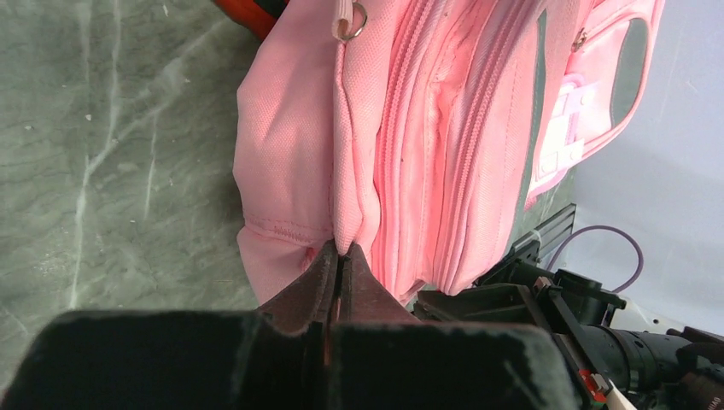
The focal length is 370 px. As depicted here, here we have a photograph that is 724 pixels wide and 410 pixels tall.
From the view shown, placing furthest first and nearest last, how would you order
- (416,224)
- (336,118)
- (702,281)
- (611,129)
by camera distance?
1. (702,281)
2. (611,129)
3. (416,224)
4. (336,118)

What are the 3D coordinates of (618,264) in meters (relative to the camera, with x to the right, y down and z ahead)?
(0.510, 0.113, 0.723)

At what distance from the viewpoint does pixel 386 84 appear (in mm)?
133

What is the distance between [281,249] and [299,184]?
0.102 feet

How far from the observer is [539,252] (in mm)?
656

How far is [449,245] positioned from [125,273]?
0.18 meters

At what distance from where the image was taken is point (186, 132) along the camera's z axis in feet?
0.69

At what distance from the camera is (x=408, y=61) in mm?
132

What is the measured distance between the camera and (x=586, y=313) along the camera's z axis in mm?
440

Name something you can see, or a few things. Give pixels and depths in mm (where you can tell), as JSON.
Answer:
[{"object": "metal ring", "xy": [354, 13]}, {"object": "student bag", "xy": [445, 128], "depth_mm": 157}]

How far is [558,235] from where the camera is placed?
0.72 m

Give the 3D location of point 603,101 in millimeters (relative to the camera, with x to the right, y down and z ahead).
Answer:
(218, -95, 328)

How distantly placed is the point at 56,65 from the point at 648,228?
2.747 feet

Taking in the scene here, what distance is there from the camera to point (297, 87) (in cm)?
13.3

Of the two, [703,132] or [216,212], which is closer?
[216,212]

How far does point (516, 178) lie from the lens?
186mm

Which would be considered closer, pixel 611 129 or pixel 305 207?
pixel 305 207

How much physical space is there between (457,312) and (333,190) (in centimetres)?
19.2
